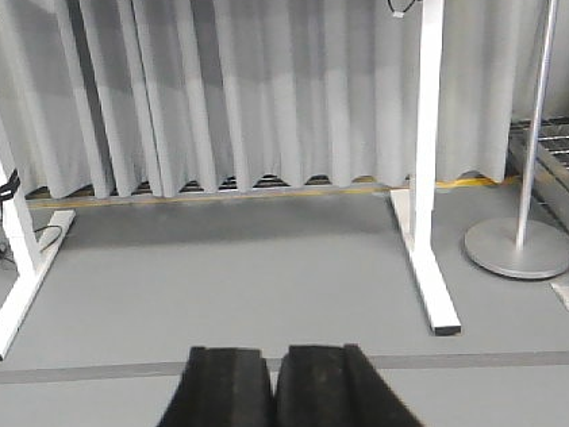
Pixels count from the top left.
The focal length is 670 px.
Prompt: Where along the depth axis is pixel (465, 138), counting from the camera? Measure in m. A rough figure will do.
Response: Roughly 2.10m

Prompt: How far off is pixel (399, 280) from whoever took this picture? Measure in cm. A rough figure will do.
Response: Roughly 171cm

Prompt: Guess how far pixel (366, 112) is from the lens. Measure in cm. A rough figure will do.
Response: Roughly 207cm

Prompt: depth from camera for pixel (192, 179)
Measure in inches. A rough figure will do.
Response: Roughly 86in

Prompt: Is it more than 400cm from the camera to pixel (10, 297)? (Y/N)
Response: N

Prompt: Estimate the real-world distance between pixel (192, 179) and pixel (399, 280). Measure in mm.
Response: Roughly 817mm

